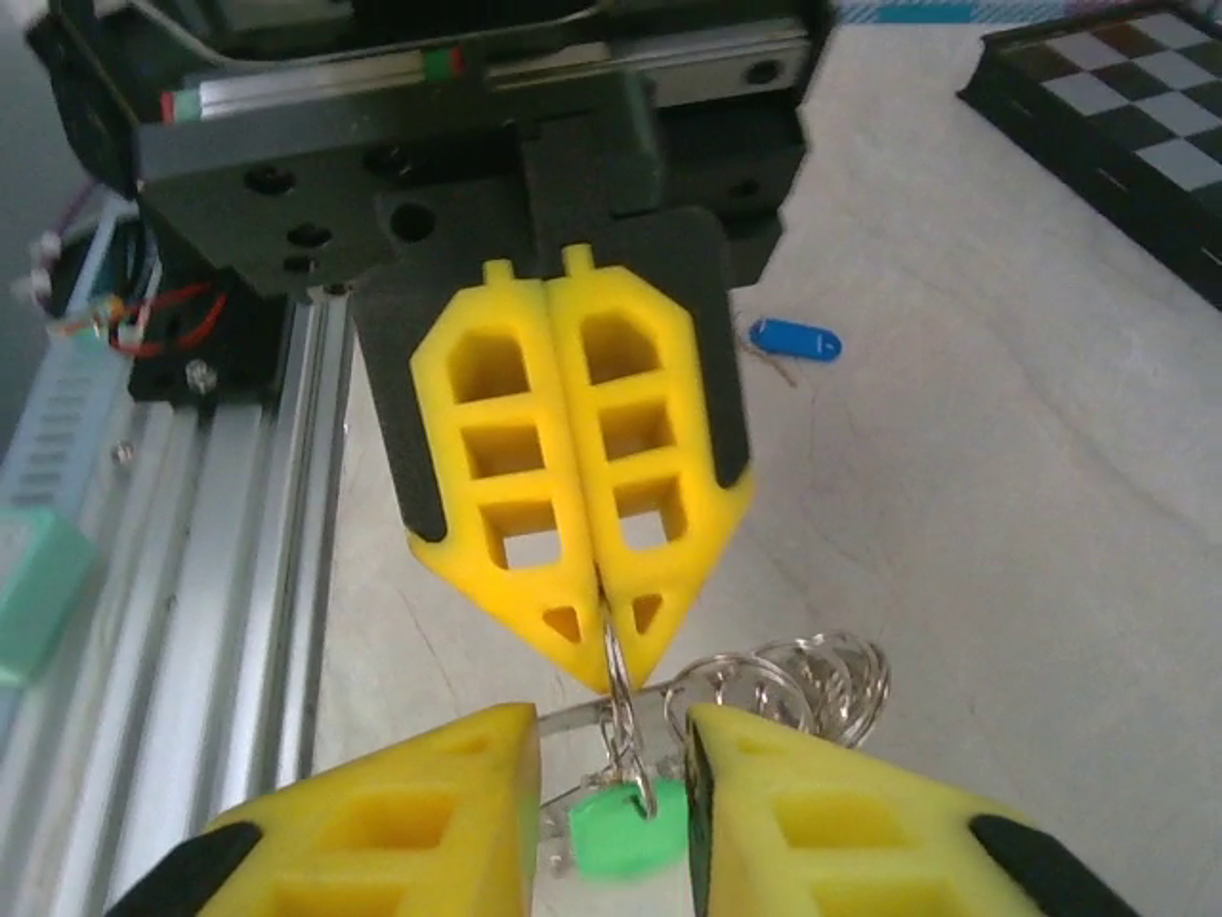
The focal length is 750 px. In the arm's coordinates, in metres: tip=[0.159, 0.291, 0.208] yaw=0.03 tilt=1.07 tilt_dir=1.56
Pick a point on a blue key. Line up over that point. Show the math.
Blue key: at (787, 339)
Spot straight below the gripper: (566, 897)
Error right in the image ≈ 0.109 m
Error up in the image ≈ 0.255 m
Image right, in the arm's axes = (cos(yaw), sin(yaw)) = (cos(0.03), sin(0.03)) = (1.000, 0.030)
Image up, in the arm's axes = (-sin(yaw), cos(yaw)) = (-0.030, 1.000)
Move = error right · image right + error up · image up = 0.109 · (1.000, 0.030) + 0.255 · (-0.030, 1.000) = (0.101, 0.258) m
Target = tip + move = (0.159, 0.291) + (0.101, 0.258) = (0.260, 0.549) m
Distance to move = √(0.101² + 0.258²) = 0.277 m
Lined up to begin with (within 0.02 m)? 0.277 ≥ 0.02, so no
